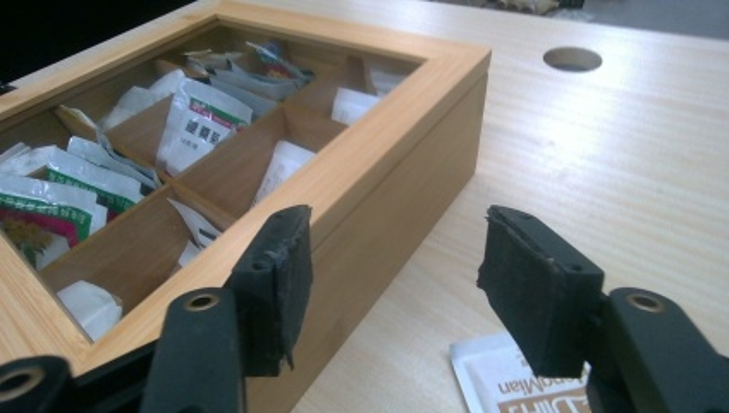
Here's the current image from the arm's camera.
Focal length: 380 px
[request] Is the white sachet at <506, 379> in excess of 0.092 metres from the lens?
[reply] Yes.
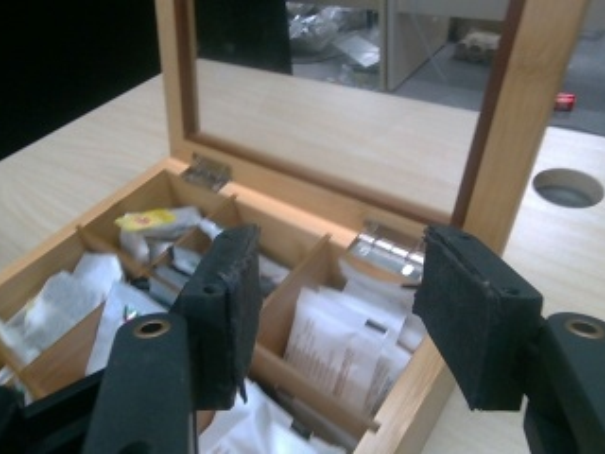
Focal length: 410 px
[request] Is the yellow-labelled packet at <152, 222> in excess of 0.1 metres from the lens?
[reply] Yes.
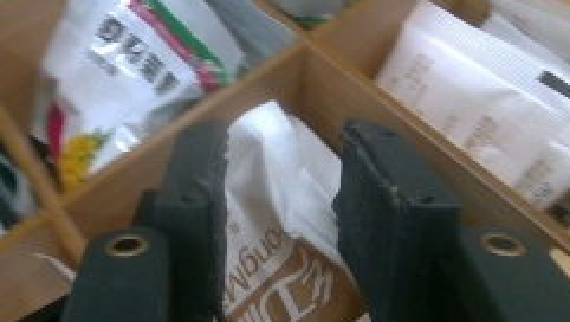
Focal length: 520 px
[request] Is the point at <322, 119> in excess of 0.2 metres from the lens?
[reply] No.
